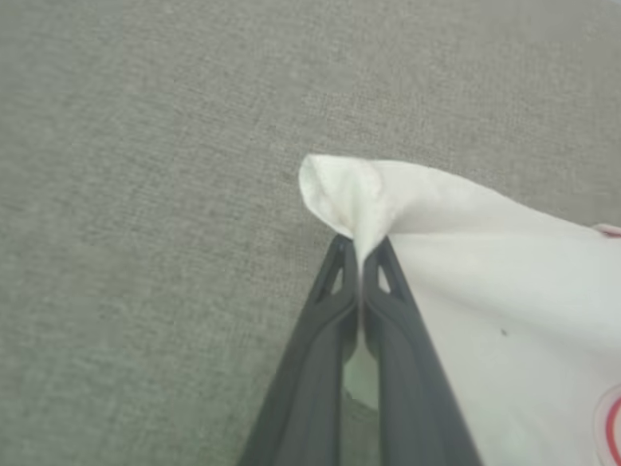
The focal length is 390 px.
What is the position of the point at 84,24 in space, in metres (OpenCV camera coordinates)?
(-0.099, -0.093, 0.182)

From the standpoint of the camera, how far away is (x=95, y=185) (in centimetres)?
14.5

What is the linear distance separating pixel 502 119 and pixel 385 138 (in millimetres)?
64

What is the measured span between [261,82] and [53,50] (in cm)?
8.6

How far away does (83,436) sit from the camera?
0.384 feet

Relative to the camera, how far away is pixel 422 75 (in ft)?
0.608

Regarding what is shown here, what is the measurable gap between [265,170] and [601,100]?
0.622ft

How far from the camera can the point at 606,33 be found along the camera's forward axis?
235 mm

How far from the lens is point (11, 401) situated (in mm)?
119

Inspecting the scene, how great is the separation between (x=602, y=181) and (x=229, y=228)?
0.165 m

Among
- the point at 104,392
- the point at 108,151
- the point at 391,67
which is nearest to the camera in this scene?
the point at 104,392

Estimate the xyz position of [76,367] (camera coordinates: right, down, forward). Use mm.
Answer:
(-66, 38, 123)

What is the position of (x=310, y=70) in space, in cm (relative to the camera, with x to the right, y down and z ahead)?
(0.0, -7.5, 18.0)

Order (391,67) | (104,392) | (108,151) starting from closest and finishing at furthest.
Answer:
(104,392) → (108,151) → (391,67)

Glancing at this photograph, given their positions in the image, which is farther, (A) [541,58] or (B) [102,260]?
(A) [541,58]

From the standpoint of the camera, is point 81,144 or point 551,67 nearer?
point 81,144

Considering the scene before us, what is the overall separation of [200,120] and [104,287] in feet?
0.229

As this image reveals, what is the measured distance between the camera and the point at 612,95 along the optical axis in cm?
19.5

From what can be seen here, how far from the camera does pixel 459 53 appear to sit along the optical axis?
0.199 metres

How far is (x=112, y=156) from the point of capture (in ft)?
0.493

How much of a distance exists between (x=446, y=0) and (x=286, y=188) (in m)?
0.178

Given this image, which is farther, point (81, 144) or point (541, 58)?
point (541, 58)

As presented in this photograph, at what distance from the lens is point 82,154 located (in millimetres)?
150
